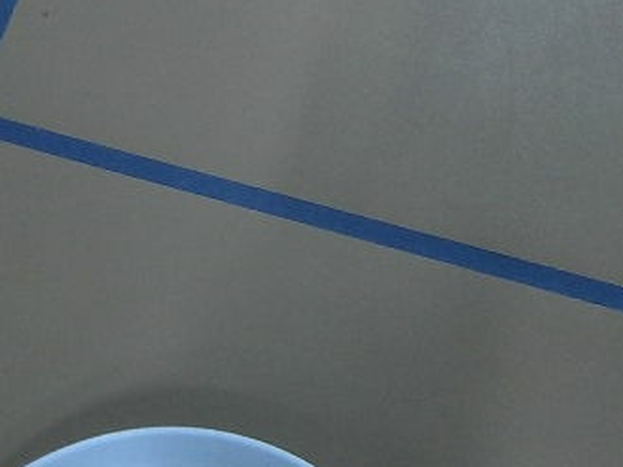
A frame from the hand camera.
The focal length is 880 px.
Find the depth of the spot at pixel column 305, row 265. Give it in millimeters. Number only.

379

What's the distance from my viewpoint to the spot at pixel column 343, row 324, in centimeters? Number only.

37.4

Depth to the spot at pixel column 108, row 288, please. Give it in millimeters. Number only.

388

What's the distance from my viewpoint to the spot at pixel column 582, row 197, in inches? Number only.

14.5

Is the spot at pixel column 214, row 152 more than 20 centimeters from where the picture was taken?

Yes.

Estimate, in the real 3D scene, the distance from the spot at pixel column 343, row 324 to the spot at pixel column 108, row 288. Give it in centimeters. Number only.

10.2

